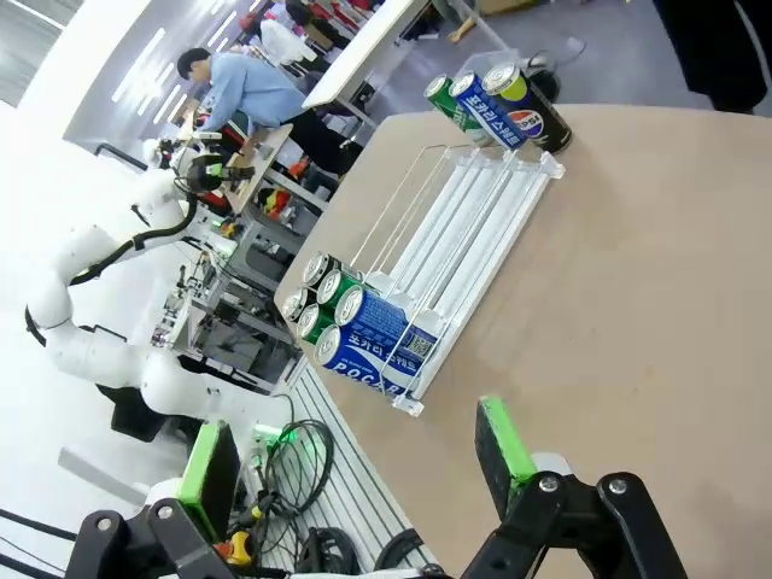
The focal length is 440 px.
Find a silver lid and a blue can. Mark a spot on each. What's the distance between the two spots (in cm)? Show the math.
Silver lid: at (328, 344), depth ≈ 51.1 cm
Blue can: at (363, 313), depth ≈ 49.6 cm
Difference across the image ≈ 5.6 cm
Depth difference = 51.1 - 49.6 = 1.5 cm
Distance = √(difference across the image² + depth difference²) = √(5.6² + 1.5²) = 5.8 cm
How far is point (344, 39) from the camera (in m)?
4.007
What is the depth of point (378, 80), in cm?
436.6
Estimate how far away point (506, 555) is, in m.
0.074
